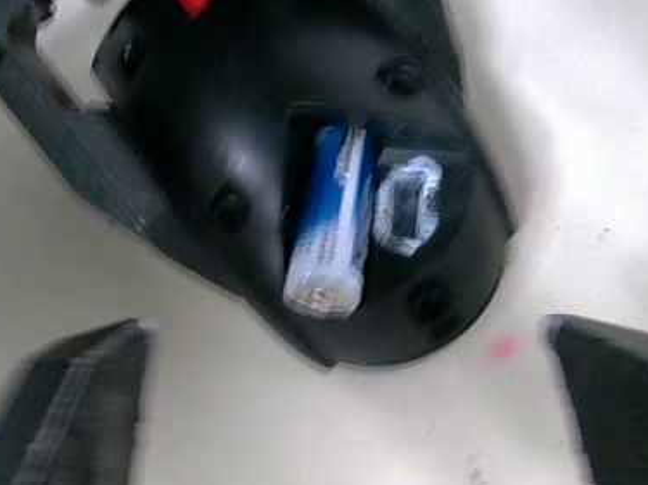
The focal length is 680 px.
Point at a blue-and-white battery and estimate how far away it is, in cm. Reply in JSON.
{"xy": [324, 285], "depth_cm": 12.7}
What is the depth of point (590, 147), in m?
0.151
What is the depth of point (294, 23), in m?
0.138
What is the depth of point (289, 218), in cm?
13.4
